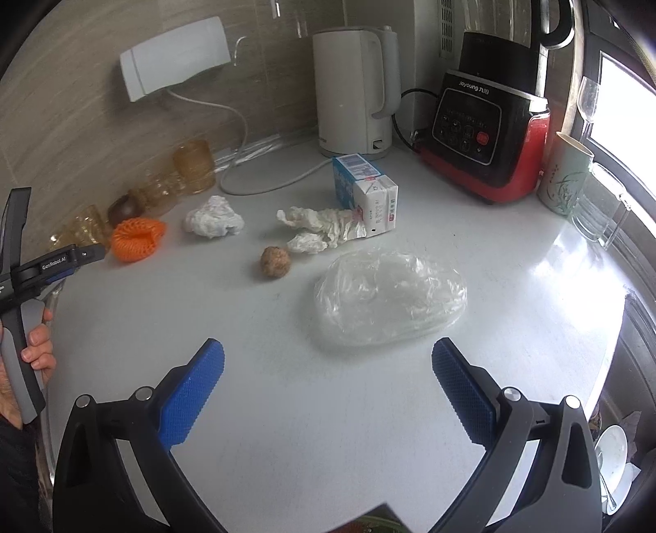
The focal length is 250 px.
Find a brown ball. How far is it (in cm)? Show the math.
Position in the image: (275, 261)
Edge pixels: (275, 246), (275, 279)
Apparent size = 279 − 246 = 33 px
Real size ≈ 3.5 cm
Depth = focal length × real size ÷ apparent size = 250 × 3.5 ÷ 33 = 26.5 cm
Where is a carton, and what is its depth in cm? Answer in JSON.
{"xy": [367, 192], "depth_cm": 25.6}
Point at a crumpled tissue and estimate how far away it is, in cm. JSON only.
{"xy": [214, 221], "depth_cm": 31.1}
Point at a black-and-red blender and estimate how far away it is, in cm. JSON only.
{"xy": [484, 135], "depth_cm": 27.6}
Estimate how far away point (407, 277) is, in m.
0.214
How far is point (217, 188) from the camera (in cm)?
42.9
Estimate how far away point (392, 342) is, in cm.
21.6
